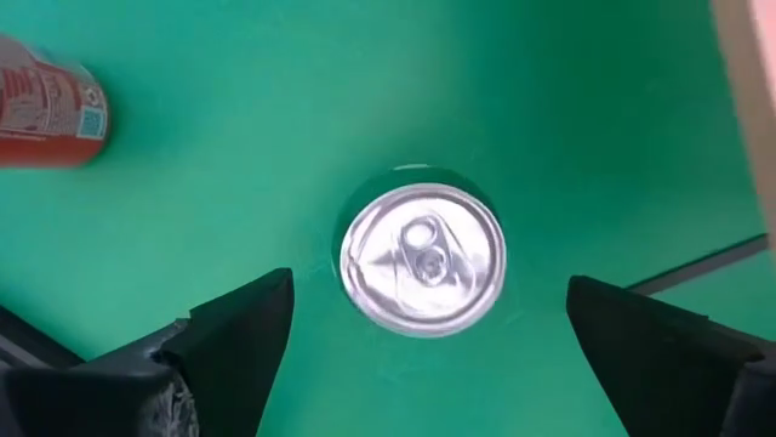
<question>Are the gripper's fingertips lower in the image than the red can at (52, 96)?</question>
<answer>yes</answer>
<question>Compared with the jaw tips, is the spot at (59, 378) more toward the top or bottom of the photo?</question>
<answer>bottom</answer>
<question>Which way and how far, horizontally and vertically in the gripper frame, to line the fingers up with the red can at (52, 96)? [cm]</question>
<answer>17.2 centimeters to the left / 4.9 centimeters up</answer>
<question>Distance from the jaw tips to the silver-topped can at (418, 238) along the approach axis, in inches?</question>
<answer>about 0.8 inches</answer>
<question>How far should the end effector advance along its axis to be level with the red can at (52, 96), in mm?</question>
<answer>about 98 millimeters</answer>
